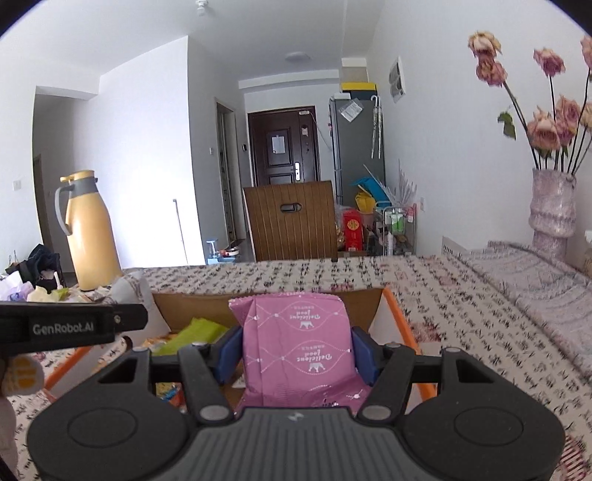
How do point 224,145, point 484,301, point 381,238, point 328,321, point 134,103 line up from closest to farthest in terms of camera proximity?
point 328,321, point 484,301, point 381,238, point 134,103, point 224,145

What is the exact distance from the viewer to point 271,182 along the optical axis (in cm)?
465.8

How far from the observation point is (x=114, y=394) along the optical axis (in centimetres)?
5.3

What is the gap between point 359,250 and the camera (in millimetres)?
1900

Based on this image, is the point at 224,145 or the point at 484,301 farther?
the point at 224,145

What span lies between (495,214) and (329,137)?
3.98 meters

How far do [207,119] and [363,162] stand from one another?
6.203ft

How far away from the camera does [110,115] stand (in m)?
2.32

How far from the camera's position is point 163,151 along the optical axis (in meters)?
2.47

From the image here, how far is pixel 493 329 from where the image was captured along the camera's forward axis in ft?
1.01

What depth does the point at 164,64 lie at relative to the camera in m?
2.12

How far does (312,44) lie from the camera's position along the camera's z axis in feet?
8.84

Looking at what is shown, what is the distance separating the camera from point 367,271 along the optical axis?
0.57m

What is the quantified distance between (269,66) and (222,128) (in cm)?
124.9

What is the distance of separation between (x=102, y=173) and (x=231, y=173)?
187.0 centimetres

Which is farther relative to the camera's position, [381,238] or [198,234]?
[198,234]

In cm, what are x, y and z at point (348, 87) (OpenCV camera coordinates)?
(59.5, -206.9, 264.6)

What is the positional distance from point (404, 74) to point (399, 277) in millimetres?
1925

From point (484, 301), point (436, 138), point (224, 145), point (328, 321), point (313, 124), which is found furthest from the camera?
point (313, 124)

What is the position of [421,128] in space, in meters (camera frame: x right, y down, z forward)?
(0.824, -0.917, 1.522)

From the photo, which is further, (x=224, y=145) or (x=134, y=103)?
(x=224, y=145)

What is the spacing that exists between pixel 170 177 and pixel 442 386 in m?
3.01

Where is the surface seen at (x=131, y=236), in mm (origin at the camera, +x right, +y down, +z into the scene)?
(-1945, -360, 2806)
